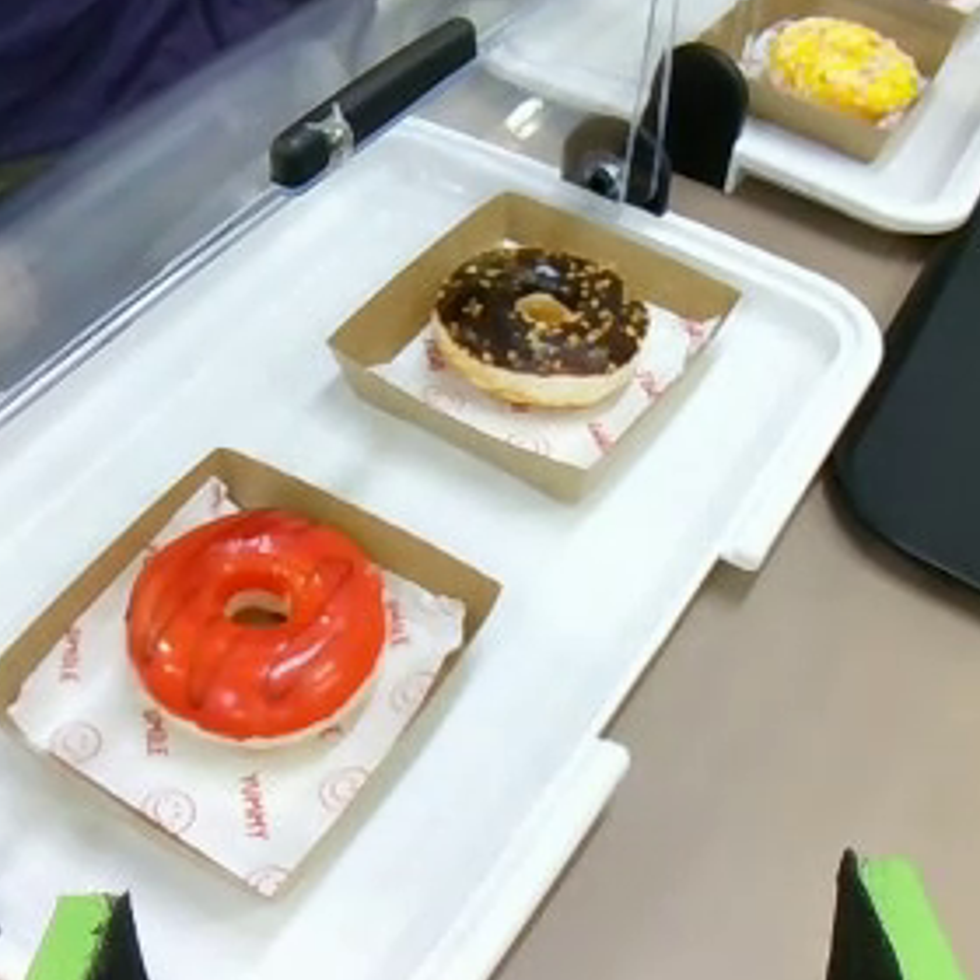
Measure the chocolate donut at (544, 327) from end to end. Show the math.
Real size ≈ 9.1 cm
Edge pixels: (435, 301), (639, 352)
Size in pixels = √((639 − 435)² + (352 − 301)²) = 210 px
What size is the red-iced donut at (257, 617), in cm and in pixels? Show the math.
Real size ≈ 8.8 cm
Edge pixels: (127, 628), (383, 628)
Size in pixels = 383 − 127 = 256 px
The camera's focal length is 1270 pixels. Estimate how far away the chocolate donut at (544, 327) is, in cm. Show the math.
Depth = focal length × real size / size in pixels = 1270 × 9.1 / 210 = 55.0 cm
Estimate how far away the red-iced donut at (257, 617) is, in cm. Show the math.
Depth = focal length × real size / size in pixels = 1270 × 8.8 / 256 = 43.7 cm
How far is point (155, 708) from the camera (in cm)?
44.7
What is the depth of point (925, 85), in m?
0.732
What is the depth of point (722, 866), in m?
0.417
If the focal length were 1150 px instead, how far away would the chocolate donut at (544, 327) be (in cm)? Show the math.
Depth = focal length × real size / size in pixels = 1150 × 9.1 / 210 = 49.8 cm
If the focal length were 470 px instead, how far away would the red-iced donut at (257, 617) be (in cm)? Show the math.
Depth = focal length × real size / size in pixels = 470 × 8.8 / 256 = 16.2 cm
